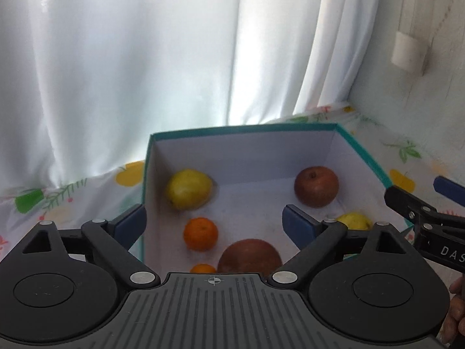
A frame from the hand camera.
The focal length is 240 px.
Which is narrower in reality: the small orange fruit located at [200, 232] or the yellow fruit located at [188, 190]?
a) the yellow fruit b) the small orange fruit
b
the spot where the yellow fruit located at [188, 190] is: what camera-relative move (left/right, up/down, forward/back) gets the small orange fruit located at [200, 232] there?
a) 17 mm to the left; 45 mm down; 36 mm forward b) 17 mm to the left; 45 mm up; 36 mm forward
b
